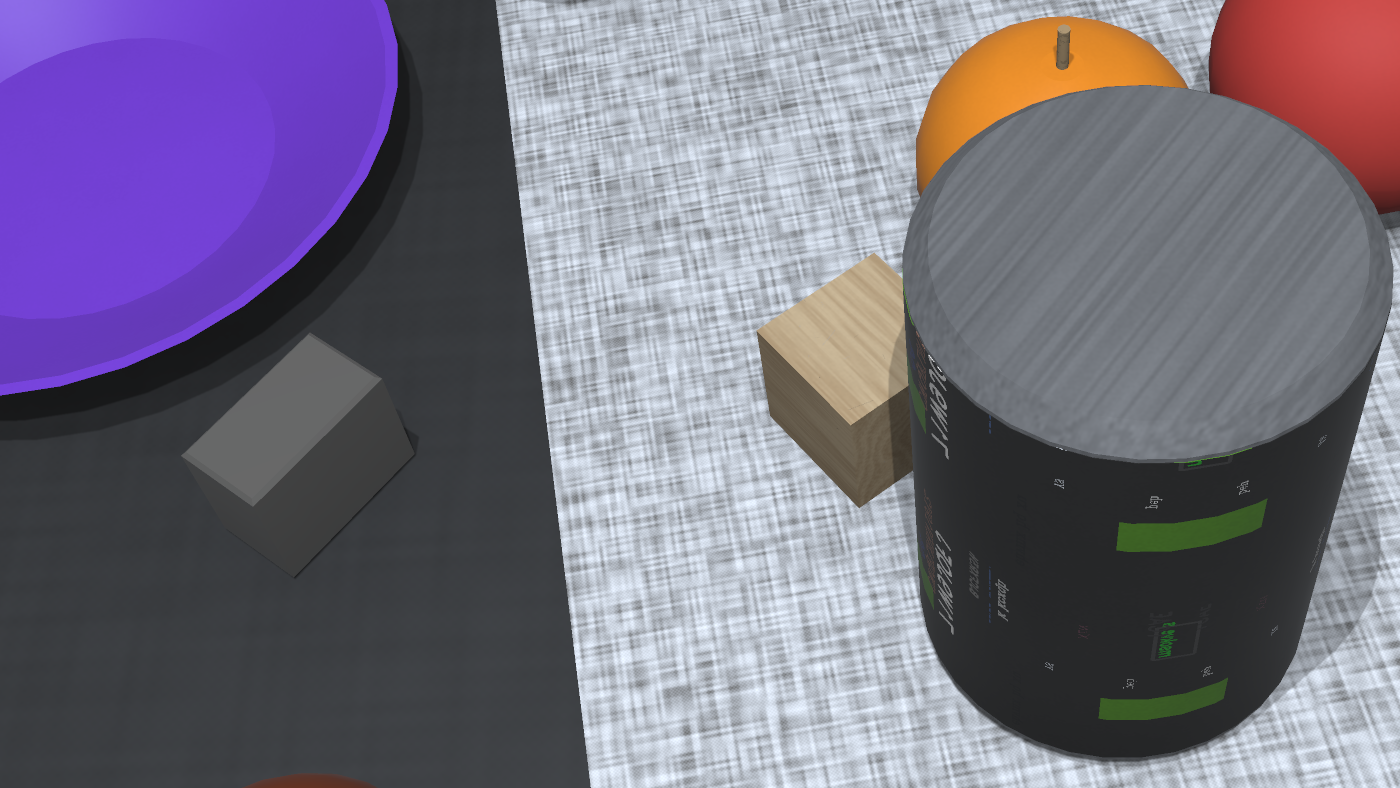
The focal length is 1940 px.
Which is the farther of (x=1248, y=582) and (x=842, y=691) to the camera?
(x=842, y=691)

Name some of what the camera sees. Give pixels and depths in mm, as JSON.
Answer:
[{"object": "can", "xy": [1133, 408], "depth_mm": 280}]

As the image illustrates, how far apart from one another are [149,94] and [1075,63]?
24.1 cm

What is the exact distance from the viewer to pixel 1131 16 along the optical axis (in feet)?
1.56

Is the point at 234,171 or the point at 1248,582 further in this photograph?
the point at 234,171

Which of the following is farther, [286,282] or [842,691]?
[286,282]

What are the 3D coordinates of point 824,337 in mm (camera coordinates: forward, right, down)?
(393, 25, -11)

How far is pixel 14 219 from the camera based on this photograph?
478 mm

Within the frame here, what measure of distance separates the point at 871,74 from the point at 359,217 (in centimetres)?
12.9

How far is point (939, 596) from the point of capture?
356 millimetres

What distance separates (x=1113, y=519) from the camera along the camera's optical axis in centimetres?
29.4

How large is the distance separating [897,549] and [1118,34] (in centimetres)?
11.6

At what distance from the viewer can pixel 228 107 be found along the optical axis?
491mm

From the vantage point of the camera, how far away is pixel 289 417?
15.70 inches

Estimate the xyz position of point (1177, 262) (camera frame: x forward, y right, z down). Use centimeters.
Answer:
(29.4, 7.2, -2.0)

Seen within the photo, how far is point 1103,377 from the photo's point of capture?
28.4cm

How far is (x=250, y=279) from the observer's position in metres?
0.43

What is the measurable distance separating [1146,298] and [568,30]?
24.3 centimetres
